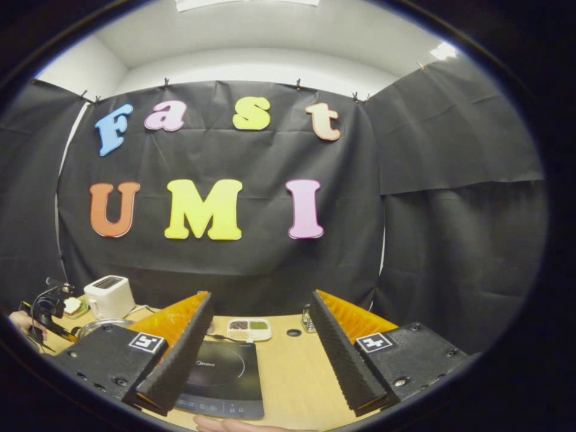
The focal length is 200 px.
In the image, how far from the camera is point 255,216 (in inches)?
33.97

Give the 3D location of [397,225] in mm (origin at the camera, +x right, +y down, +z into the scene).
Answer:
(556, 48, 859)

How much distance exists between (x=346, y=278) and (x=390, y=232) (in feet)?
1.141

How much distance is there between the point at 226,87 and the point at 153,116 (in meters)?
0.479

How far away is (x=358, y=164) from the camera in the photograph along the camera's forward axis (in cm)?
98.2

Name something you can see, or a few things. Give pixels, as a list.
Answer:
- cooktop (221, 375)

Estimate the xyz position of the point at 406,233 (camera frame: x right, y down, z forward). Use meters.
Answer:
(0.575, 0.090, 0.798)

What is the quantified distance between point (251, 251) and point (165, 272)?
42.6 centimetres

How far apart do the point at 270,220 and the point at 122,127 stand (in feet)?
3.396

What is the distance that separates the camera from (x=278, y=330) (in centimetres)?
59.9

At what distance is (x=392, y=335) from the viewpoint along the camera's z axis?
6.8 centimetres

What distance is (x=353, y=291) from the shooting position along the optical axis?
0.910 m

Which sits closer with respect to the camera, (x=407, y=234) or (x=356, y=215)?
(x=407, y=234)

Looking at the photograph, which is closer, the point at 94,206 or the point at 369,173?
the point at 94,206

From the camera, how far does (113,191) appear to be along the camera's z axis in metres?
0.641

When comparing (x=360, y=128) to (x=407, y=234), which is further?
(x=360, y=128)

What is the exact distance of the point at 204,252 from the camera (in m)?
0.797

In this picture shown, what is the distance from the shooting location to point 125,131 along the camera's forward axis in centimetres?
66.5
